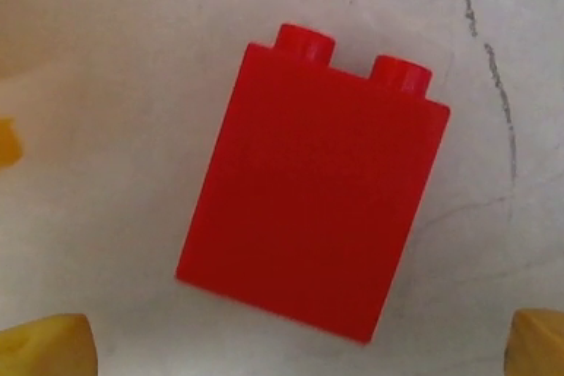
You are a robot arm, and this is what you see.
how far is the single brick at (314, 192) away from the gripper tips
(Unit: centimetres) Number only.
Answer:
2.7
